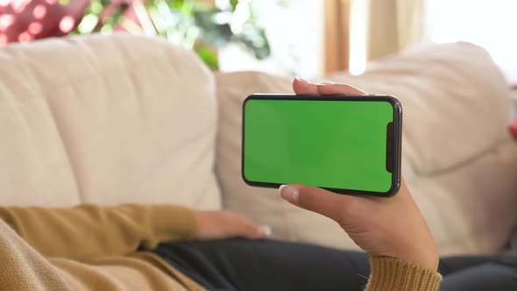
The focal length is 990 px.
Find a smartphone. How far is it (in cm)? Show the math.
Position in the image: (322, 143)
Edges: (244, 138), (400, 148)
Span in pixels = sqrt((400 - 244)**2 + (148 - 138)**2) = 156 px
Physical span ~ 12.0 cm
Depth = focal length * physical span / span in pixels = 990 * 12.0 / 156 = 76.2 cm
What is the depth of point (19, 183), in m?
0.947
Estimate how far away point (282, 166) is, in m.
0.783
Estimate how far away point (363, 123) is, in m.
0.740
